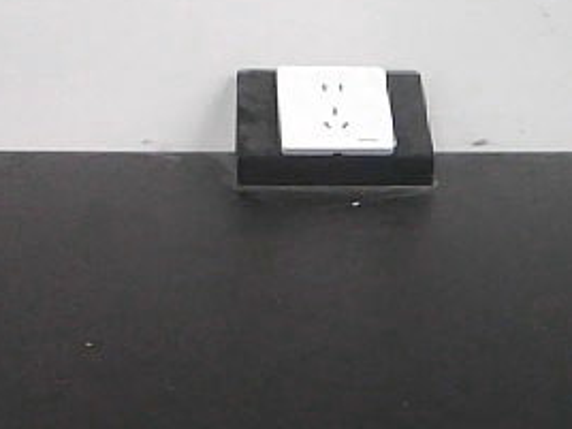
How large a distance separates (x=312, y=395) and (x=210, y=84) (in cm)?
40.0

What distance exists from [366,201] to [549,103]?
0.209 meters

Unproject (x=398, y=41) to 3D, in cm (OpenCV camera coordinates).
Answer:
(8.7, -13.5, 83.0)

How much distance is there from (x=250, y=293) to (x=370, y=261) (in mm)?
88

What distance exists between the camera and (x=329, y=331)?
0.549m

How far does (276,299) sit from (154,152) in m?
0.289

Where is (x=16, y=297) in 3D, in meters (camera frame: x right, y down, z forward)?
(-0.149, 0.046, 0.577)

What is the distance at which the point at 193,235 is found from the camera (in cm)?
67.1

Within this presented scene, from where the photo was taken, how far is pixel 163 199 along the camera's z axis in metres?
0.734

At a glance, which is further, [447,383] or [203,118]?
[203,118]

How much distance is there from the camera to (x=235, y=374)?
503 millimetres

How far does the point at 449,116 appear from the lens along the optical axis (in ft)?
2.802

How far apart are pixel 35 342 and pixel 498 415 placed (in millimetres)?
230

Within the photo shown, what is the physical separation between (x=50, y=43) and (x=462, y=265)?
0.373 meters

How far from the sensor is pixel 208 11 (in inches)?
31.98

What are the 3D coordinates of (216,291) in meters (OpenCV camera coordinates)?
(-0.039, 0.044, 0.593)

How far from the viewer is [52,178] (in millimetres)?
769

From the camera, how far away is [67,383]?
49.0 centimetres

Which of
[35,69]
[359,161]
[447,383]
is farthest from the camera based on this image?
[35,69]

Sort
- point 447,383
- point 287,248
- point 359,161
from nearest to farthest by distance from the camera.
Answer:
point 447,383
point 287,248
point 359,161

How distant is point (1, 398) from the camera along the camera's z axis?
0.475 metres

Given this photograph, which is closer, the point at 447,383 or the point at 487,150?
the point at 447,383

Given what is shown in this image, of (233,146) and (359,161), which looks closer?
(359,161)
